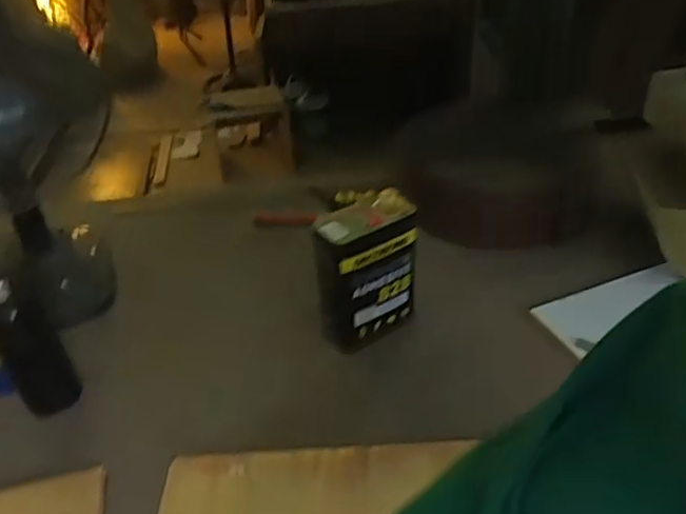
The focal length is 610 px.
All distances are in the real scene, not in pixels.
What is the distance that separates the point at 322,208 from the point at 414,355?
1.789ft

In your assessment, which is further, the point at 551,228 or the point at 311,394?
the point at 551,228

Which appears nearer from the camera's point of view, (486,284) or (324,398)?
(324,398)

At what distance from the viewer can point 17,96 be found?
1.08 meters

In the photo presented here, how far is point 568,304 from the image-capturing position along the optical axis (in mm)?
1134

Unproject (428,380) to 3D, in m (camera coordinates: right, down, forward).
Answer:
(0.149, 0.215, 1.043)

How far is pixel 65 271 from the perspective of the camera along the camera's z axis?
4.244 ft

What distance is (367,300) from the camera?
1051 millimetres

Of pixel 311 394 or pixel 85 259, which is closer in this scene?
pixel 311 394

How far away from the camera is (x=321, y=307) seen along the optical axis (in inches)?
40.35

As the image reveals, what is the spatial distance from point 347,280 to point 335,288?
0.075ft

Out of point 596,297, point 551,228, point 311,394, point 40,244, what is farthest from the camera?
point 551,228

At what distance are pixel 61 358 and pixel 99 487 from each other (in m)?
0.21

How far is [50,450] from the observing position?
98.7 centimetres

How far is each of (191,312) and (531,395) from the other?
1.941 feet

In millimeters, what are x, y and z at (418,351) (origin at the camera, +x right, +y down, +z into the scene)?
(136, 169, 1073)

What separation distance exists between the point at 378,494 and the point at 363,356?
0.25 meters

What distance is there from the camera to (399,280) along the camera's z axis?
3.535 feet

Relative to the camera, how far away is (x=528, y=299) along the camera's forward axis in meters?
1.18

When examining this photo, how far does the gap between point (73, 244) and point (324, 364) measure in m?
0.62

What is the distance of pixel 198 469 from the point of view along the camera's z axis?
89.5 centimetres

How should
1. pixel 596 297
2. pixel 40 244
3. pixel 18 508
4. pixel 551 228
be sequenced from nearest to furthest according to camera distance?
pixel 18 508, pixel 596 297, pixel 40 244, pixel 551 228

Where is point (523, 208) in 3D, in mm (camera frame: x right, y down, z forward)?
(427, -115, 1422)
